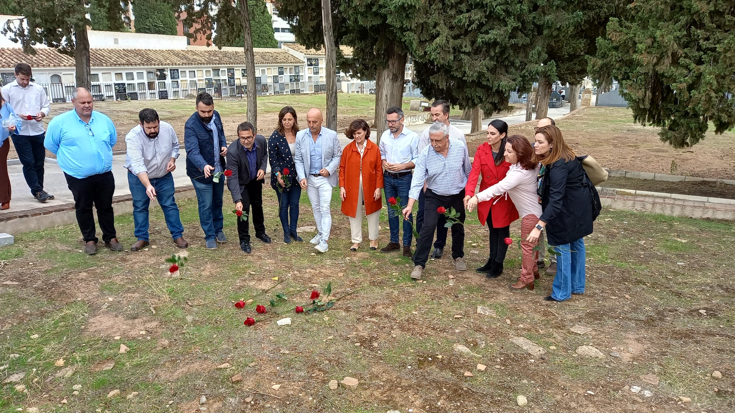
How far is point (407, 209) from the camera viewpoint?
18.3ft

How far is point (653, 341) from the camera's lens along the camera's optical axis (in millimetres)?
4402

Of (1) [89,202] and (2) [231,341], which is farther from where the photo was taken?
(1) [89,202]

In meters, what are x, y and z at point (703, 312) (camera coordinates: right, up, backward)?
(3.17, -1.00, -4.95)

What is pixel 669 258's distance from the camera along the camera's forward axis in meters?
6.38

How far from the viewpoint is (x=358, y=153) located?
6125 millimetres

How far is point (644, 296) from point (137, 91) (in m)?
35.7

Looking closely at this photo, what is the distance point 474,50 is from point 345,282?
8.46 metres

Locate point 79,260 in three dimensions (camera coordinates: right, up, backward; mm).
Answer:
(-3293, -614, -6000)

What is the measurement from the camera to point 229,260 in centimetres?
618

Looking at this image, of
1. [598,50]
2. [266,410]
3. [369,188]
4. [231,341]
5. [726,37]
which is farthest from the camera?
[598,50]

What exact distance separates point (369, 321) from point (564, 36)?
10082 millimetres

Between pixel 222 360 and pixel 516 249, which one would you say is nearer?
pixel 222 360

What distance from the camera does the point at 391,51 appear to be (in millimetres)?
13078

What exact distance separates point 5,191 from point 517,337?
21.9 feet

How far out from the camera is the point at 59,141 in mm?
5832

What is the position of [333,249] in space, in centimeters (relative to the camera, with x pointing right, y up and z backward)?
(-43, -55, -667)

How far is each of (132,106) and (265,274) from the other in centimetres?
2541

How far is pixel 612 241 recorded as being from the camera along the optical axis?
7.06m

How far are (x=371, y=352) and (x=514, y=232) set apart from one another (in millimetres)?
4028

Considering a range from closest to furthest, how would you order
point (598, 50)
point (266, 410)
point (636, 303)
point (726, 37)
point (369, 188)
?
point (266, 410) → point (636, 303) → point (369, 188) → point (726, 37) → point (598, 50)

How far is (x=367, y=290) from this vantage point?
213 inches
